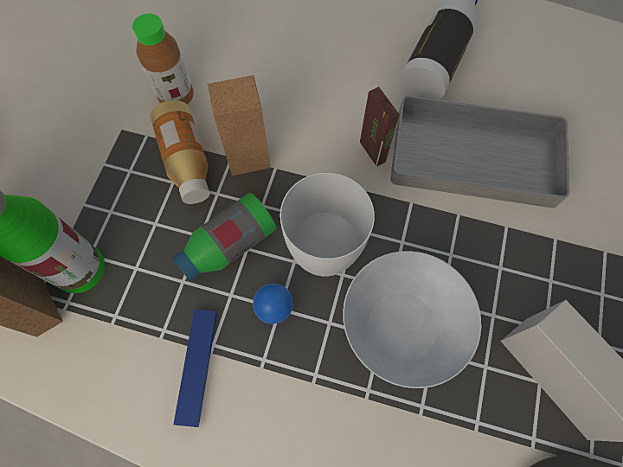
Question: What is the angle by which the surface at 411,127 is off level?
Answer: 0°.

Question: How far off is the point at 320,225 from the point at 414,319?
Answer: 141 millimeters.

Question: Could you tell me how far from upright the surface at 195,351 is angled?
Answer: 90°.

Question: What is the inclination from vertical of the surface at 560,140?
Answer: 1°.

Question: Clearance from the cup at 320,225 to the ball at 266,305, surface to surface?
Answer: 28 millimeters.

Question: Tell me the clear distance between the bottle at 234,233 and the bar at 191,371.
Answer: 29 millimeters.

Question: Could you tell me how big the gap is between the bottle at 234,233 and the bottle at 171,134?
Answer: 30 millimeters.

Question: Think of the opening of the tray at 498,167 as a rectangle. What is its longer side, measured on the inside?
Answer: 185 millimeters.

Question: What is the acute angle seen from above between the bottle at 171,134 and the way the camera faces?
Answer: 20°.

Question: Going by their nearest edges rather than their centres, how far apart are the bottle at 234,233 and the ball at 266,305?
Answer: 41 millimeters.

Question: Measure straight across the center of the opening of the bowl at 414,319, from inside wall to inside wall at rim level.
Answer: 124 millimeters.

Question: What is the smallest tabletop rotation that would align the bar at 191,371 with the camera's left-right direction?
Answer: 85°.

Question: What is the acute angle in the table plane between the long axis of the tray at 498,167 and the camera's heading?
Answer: 81°.

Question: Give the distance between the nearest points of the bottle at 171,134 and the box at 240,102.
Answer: 22 millimeters.

